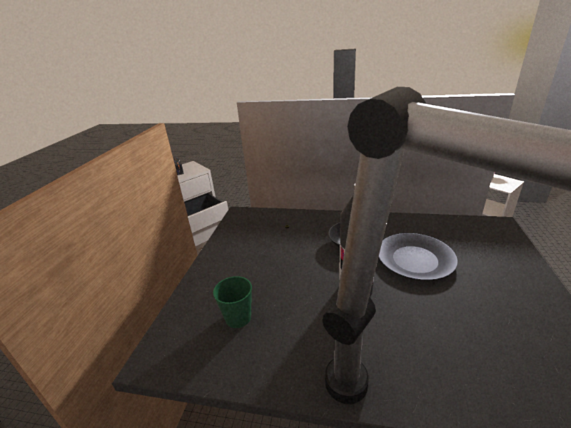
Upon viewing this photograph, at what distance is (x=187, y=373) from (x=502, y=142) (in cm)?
70.5

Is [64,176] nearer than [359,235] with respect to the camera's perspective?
No

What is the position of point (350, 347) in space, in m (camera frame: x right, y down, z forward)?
(0.111, 0.230, 0.569)

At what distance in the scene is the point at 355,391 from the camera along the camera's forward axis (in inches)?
24.14

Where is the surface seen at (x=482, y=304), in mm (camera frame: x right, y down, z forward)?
(485, 223, 816)

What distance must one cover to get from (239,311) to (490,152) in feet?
2.027

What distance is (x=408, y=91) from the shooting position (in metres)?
0.364

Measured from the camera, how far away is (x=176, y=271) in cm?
134.9

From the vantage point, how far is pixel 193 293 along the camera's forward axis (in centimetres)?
91.7

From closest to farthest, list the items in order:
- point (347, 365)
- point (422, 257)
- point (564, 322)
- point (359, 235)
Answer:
point (359, 235)
point (347, 365)
point (564, 322)
point (422, 257)

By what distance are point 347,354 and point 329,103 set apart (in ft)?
3.323

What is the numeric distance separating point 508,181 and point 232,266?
1398 mm

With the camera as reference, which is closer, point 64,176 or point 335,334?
point 335,334

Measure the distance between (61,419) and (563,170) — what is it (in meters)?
1.111

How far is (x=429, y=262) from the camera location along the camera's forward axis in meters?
0.957

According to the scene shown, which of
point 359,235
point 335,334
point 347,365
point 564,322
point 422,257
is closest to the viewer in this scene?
point 359,235

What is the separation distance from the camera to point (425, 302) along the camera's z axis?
0.832m

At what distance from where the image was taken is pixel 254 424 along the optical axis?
1388 millimetres

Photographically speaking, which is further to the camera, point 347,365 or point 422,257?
point 422,257

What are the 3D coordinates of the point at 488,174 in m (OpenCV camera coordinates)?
(0.824, -0.161, 1.343)

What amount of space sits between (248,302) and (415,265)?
1.636 feet

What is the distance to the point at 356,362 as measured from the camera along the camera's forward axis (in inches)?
23.43

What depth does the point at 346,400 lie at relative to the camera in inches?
24.38
